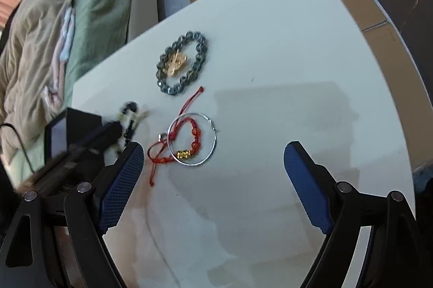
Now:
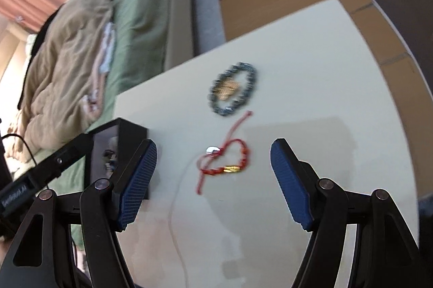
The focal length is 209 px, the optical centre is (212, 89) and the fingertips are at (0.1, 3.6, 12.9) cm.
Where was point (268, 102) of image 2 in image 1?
[220, 72]
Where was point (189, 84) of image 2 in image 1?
[138, 62]
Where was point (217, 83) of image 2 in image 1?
[164, 58]
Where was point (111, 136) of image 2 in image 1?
[63, 128]
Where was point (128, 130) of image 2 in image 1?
[77, 119]
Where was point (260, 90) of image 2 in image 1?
[212, 61]
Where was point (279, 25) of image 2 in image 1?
out of view
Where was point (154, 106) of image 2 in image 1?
[106, 91]
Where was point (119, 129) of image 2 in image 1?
[67, 120]
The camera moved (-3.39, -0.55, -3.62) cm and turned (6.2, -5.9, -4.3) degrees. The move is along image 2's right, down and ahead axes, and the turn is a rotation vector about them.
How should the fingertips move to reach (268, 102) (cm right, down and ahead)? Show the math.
Same point in image 1: (220, 72)
Lens distortion: too large to triangulate
Depth by eye ≈ 22.8 cm
Right of the camera ≈ 6.4 cm
Down from the camera ≈ 1.5 cm
From the fingertips = (right, down, depth) - fingertips = (6.4, 1.5, 22.8) - (0.1, 3.6, 12.9) = (6.3, -2.1, 9.9) cm
Between the fingers? no
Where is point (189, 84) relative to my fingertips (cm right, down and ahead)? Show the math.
Same point in image 1: (138, 62)
Lens distortion: too large to triangulate
Depth by eye ≈ 30.9 cm
Right of the camera = (x - centre x) * depth / focal length = (189 - 212) * 30.9 / 209 = -3.4 cm
Down from the camera = (y - centre y) * depth / focal length = (84 - 89) * 30.9 / 209 = -0.7 cm
From the fingertips = (right, down, depth) - fingertips = (-3.4, -0.7, 30.9) - (0.1, 3.6, 12.9) = (-3.5, -4.3, 18.0) cm
Between the fingers? no
